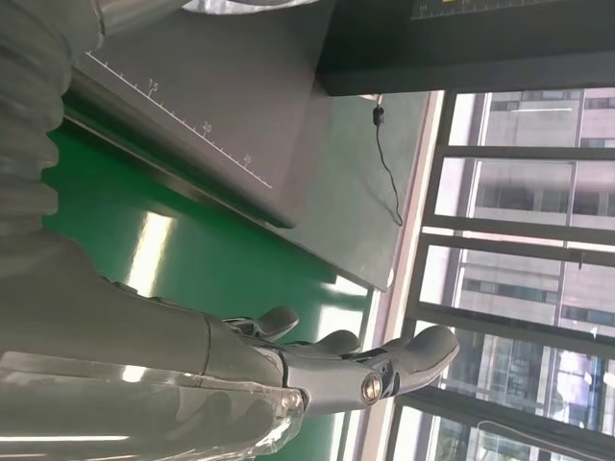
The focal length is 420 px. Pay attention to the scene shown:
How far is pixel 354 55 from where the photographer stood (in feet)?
1.276

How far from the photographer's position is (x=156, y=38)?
0.855 feet

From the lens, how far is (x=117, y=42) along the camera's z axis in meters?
0.242

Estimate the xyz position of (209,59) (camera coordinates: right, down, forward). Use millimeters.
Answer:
(-68, -119, 295)

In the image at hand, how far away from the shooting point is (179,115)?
0.282 metres

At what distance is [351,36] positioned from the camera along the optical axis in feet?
1.294

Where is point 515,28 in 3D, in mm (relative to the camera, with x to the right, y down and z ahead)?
(164, -160, 314)

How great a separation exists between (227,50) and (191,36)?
33mm

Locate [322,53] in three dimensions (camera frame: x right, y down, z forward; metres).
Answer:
(0.015, -0.174, 0.406)

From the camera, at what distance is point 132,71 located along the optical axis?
25.1cm

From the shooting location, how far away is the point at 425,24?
35.7cm

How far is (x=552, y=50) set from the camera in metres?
0.296

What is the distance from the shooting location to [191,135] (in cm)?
29.3
